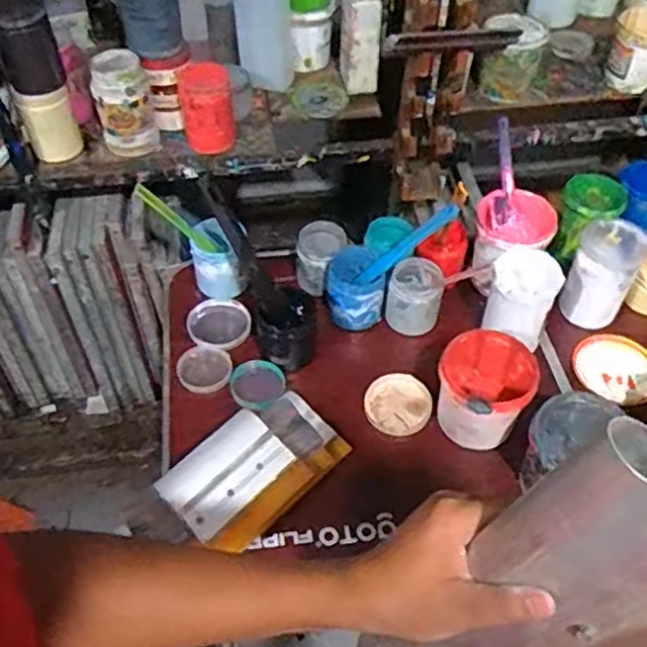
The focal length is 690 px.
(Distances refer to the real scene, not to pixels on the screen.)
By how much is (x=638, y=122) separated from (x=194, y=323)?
0.942 metres

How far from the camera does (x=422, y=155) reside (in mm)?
1297

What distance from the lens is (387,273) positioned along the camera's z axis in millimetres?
1071

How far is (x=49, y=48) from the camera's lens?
1.103 metres

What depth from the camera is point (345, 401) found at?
102.7cm

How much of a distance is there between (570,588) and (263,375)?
71.4cm

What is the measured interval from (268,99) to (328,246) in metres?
0.434

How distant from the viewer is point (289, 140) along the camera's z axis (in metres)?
1.354

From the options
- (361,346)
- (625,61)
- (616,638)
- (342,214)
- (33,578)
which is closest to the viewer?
(616,638)

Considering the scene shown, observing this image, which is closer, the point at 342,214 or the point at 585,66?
the point at 585,66

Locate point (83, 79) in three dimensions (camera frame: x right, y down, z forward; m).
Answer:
(-0.421, -0.428, 1.214)

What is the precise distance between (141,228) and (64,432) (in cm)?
58.7

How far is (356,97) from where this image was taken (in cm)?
136.9

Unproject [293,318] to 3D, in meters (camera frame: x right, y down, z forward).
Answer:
(-0.044, -0.008, 1.010)

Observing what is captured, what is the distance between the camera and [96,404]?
1655 mm

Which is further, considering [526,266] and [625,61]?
[625,61]

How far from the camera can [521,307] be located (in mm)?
979

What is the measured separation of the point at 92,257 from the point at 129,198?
0.148m

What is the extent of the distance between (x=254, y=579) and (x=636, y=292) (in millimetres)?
911

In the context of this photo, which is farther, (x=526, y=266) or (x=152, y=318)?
(x=152, y=318)

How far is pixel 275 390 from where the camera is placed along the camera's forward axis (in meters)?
1.033

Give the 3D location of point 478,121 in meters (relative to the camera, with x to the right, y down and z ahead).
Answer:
(0.315, -0.412, 1.408)

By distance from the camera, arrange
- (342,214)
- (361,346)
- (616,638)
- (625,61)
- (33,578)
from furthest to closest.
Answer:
1. (342,214)
2. (625,61)
3. (361,346)
4. (33,578)
5. (616,638)
